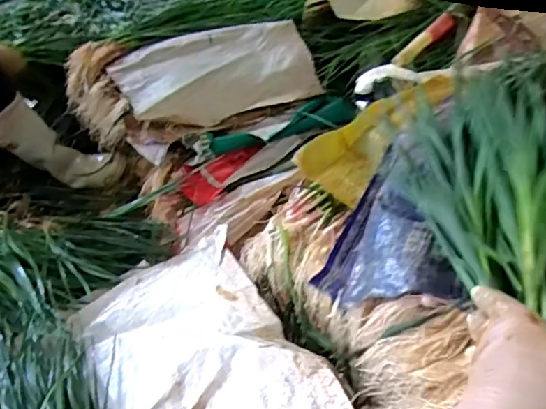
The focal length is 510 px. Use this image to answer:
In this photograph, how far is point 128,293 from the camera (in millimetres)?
840

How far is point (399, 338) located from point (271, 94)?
95.5 centimetres

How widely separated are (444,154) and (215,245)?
17.06 inches

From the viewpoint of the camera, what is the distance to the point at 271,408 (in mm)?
554

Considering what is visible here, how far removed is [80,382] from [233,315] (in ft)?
0.752

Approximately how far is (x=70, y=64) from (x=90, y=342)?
910 millimetres

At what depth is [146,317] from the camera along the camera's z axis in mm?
804

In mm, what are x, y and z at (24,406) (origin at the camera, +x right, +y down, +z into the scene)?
(-337, 274, 692)

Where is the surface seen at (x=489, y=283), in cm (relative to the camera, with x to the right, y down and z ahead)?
(17.9, 6.5, 42.1)

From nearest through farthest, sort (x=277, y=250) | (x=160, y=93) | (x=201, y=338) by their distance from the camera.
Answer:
(x=201, y=338) < (x=277, y=250) < (x=160, y=93)

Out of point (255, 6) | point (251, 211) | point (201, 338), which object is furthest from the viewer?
point (255, 6)

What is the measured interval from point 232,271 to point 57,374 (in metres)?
0.288

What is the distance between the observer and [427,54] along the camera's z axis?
1244 mm

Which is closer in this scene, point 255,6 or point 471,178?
point 471,178

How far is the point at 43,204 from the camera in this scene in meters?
1.322

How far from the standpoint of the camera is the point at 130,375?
27.65 inches

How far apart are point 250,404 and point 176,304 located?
269 millimetres

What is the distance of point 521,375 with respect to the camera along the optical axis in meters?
0.276

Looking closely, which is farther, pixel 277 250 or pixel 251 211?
pixel 251 211

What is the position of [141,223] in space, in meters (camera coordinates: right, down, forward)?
(-0.315, 0.046, 1.221)

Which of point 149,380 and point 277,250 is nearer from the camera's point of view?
point 149,380

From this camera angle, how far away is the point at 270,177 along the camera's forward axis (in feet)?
3.800

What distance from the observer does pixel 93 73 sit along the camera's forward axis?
53.99 inches
